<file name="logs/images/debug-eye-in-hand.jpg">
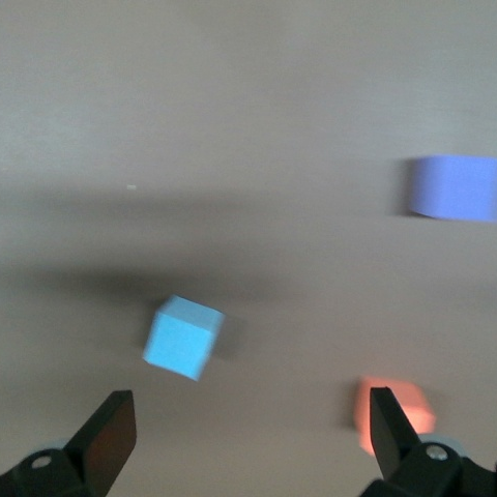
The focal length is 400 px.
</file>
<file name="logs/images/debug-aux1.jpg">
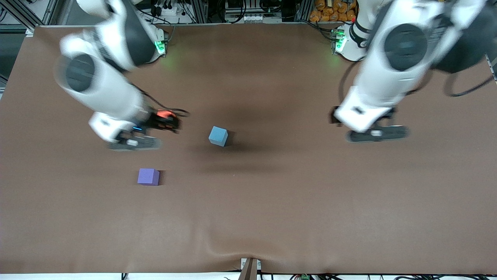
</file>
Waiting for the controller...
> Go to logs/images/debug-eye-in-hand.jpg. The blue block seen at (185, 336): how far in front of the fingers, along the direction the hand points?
246mm
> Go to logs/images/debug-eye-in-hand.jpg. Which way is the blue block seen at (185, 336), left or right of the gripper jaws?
Left
